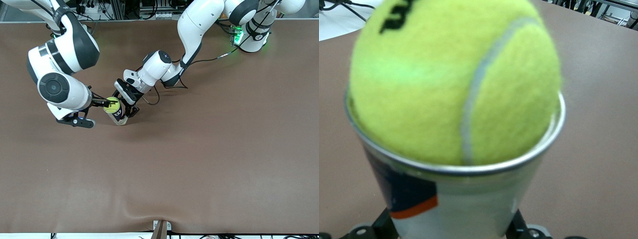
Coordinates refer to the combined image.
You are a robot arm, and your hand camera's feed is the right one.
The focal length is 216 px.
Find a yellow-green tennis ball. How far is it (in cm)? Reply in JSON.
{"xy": [454, 77], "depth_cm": 5.7}
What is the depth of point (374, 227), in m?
0.118
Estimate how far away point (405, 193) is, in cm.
7.3
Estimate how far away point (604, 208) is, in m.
0.280
